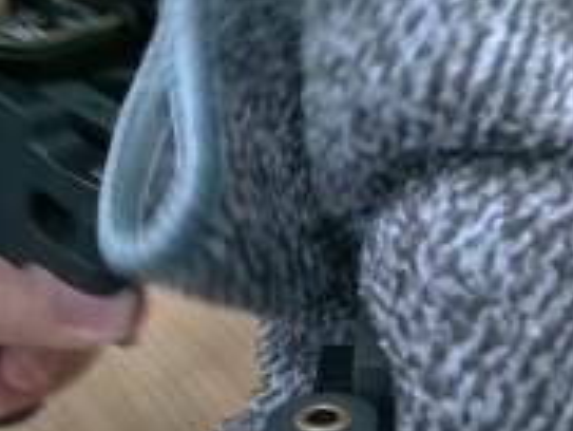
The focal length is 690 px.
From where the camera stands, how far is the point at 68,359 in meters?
0.17

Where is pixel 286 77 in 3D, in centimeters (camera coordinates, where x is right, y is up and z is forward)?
(0.0, 1.6, 8.3)

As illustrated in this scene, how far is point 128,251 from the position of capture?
0.10 metres

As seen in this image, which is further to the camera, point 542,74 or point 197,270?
point 197,270

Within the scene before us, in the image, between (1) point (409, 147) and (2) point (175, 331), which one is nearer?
(1) point (409, 147)

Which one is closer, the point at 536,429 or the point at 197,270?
the point at 536,429

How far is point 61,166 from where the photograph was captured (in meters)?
0.11

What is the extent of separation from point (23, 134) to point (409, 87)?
0.219 feet

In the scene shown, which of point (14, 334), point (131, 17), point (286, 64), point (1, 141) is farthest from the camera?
point (131, 17)

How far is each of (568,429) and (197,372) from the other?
21.6 centimetres

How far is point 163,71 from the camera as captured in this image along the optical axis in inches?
3.39

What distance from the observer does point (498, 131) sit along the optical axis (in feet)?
0.22

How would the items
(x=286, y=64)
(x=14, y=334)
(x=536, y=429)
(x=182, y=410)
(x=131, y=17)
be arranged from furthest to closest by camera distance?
(x=182, y=410), (x=131, y=17), (x=14, y=334), (x=286, y=64), (x=536, y=429)

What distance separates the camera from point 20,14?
0.14 m

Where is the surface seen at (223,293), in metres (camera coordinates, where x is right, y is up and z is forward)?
(-0.008, -0.010, 0.094)

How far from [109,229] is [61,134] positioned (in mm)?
21

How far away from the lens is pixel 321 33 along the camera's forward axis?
7.6 centimetres

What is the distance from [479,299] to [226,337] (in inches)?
8.38

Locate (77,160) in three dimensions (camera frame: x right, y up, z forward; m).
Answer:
(-0.031, 0.008, 0.114)

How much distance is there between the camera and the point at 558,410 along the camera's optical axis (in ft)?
0.20

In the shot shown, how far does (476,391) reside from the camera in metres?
0.06

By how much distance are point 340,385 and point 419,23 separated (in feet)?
0.14
